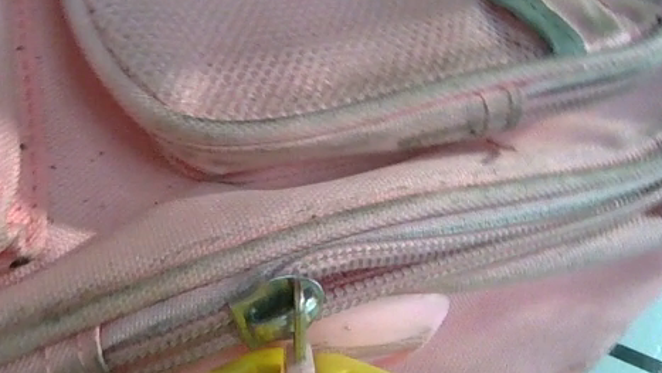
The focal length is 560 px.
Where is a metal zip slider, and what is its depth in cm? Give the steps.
Pixel: (265, 315)
Opposite edges: (238, 324), (324, 292)
Size in the image = √((324 − 238)² + (324 − 292)²) = 92 px
True size ≈ 1.5 cm
Depth = focal length × true size / size in the image = 560 × 1.5 / 92 = 9.1 cm
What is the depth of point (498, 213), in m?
0.103
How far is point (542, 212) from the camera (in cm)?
10.7
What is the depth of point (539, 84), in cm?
10.9
